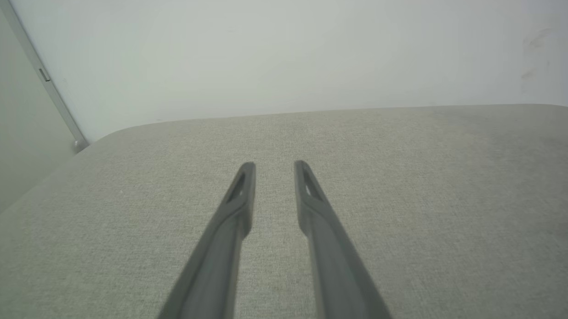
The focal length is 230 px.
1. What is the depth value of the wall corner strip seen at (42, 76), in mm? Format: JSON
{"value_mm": 607}
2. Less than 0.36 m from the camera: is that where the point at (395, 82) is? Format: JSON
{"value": false}
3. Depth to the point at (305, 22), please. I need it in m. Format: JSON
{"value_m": 0.542}
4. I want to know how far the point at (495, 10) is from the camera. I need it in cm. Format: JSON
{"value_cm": 52.0}
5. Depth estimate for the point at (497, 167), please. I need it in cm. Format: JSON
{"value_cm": 27.8}
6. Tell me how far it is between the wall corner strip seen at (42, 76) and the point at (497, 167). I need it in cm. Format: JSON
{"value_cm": 105.8}
